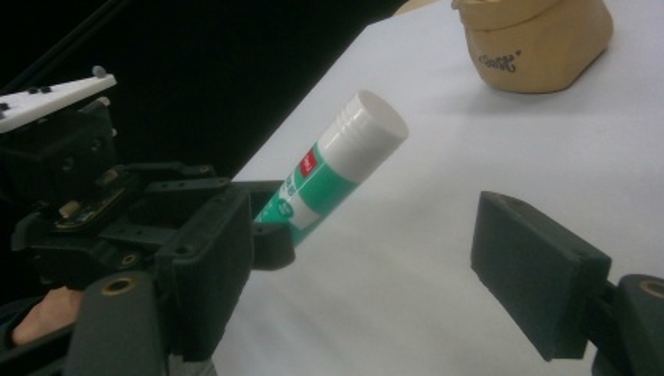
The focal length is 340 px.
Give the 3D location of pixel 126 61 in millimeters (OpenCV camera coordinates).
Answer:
(-604, -376, 995)

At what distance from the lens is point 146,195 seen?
0.601 ft

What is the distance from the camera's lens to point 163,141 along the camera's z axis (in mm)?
1071

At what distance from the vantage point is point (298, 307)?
0.25 m

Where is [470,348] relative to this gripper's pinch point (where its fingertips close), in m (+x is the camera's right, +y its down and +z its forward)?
(0.057, 0.067, 0.048)

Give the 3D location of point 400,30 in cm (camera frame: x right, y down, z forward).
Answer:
(9.9, -22.7, 48.4)

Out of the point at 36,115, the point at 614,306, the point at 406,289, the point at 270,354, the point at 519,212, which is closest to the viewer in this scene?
the point at 614,306

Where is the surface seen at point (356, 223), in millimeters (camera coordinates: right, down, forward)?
(20, 27, 270)

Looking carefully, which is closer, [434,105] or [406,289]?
[406,289]

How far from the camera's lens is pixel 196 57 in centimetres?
105.4

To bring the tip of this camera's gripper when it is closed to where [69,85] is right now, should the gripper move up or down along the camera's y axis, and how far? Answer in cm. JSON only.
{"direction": "up", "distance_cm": 5.8}

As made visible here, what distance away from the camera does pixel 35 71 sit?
91.5 centimetres

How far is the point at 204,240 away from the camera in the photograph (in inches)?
2.73

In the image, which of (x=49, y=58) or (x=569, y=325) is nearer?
(x=569, y=325)

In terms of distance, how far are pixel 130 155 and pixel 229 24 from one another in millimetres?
513

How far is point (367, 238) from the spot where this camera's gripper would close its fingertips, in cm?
14.3

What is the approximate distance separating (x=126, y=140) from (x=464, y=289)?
1.12m

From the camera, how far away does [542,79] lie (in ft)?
0.73

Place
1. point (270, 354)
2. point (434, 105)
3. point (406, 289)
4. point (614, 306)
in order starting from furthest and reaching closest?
point (434, 105)
point (270, 354)
point (406, 289)
point (614, 306)

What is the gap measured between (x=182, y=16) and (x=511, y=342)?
3.869ft

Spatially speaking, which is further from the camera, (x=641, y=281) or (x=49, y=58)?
(x=49, y=58)

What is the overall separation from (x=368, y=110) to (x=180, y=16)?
1.13m

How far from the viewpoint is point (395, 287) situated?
8.20 inches

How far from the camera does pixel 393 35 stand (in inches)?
19.16

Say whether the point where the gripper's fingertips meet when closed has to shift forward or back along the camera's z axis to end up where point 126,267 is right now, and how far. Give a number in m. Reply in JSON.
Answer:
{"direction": "forward", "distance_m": 0.028}

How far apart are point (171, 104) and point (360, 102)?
1088 millimetres

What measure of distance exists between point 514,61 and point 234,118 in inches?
40.17
